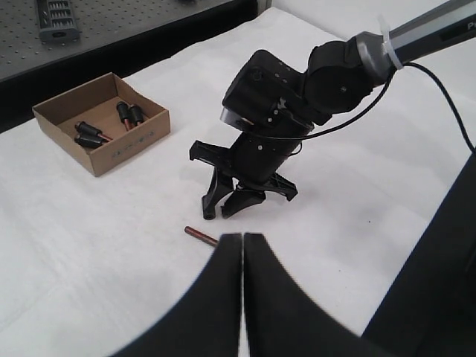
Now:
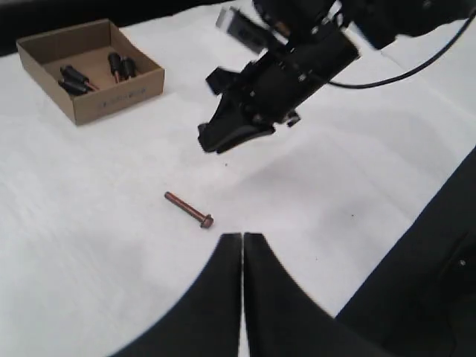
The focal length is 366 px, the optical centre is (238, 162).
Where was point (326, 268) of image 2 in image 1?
[350, 279]
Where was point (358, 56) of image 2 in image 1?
moved
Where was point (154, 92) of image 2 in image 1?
[162, 133]
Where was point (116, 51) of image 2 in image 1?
[123, 100]
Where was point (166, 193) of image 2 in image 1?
[186, 228]
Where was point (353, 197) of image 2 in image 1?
[367, 204]
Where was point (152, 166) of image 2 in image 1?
[169, 204]
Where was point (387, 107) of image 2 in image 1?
[388, 109]
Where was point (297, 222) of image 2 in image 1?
[315, 237]
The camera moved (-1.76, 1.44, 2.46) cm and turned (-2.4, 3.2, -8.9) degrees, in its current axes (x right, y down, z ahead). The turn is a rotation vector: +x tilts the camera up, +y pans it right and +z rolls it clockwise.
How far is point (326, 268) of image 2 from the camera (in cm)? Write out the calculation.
Match in image 1: (350, 279)
Lens distortion: small
With the camera's turn undone = (350, 279) rotated by (2.4, -3.2, 8.9) degrees = (309, 275)
Parallax in x = 309 - 326 = -17 px
Pixels from centre = 309 - 238 = 71 px
Depth = (focal length * move right - pixels from centre * move ahead) / parallax = (366 * (-1.76) - 71 * 2.46) / (-17) = (-644.16 - 174.66) / (-17) = -818.82 / (-17) = 48.2 cm
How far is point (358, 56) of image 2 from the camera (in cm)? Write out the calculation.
Match in image 1: it moved, so can't triangulate
Estimated depth: about 35.7 cm
